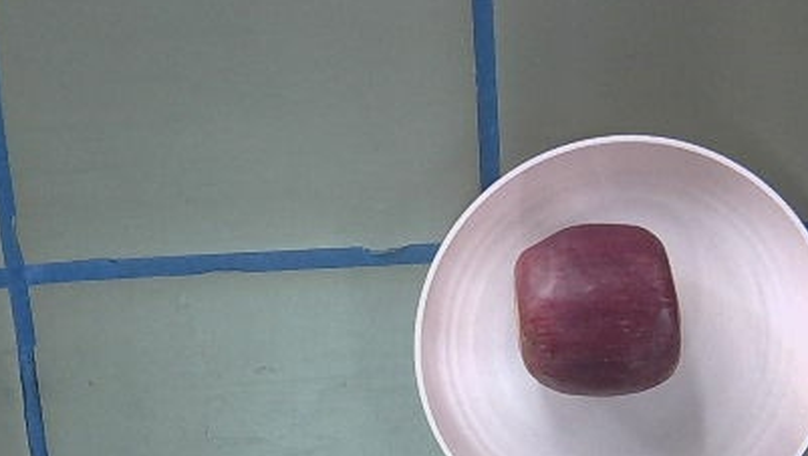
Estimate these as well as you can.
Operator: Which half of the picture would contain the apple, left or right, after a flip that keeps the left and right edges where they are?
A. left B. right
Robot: B
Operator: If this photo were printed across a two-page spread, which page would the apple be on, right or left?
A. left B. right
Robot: B
